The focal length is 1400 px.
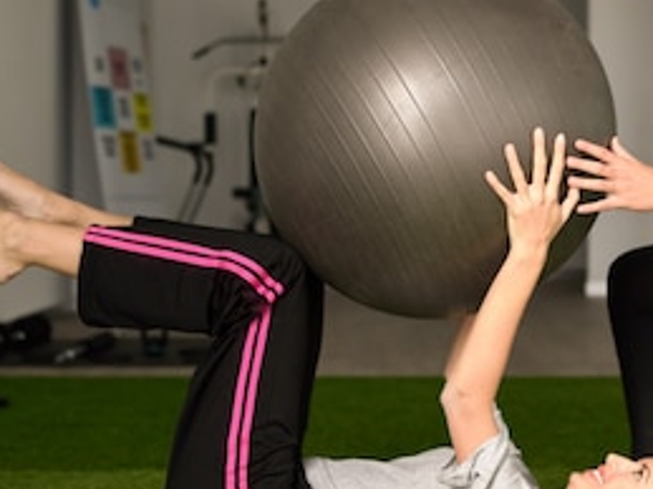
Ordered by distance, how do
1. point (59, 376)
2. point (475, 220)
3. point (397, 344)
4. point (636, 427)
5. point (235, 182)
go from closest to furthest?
point (475, 220) < point (636, 427) < point (59, 376) < point (397, 344) < point (235, 182)

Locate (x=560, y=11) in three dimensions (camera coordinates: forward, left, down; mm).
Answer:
(2039, -347, -346)

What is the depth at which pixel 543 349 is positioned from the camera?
584 cm

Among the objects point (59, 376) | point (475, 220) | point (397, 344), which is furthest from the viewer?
point (397, 344)

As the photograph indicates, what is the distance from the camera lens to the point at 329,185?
195 cm

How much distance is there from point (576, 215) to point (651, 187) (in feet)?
0.41

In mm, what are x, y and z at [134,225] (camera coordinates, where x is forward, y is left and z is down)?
(2089, 280, -29)

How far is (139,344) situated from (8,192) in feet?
12.0

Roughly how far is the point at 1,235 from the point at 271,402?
18.8 inches

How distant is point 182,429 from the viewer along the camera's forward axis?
6.79 ft

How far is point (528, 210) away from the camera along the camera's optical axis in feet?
6.18

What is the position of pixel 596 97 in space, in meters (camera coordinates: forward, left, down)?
(1.97, -0.39, -0.21)

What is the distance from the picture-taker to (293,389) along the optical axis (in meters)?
2.05

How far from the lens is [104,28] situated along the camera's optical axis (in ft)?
24.3

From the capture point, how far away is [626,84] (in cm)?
897

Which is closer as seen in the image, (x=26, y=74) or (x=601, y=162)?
(x=601, y=162)

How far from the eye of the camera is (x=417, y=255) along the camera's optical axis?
1.95m

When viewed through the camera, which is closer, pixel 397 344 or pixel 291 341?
pixel 291 341

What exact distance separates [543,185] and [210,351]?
22.1 inches

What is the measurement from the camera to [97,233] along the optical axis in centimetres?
205

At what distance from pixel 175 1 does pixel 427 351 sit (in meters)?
5.83

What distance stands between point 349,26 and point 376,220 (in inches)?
11.1
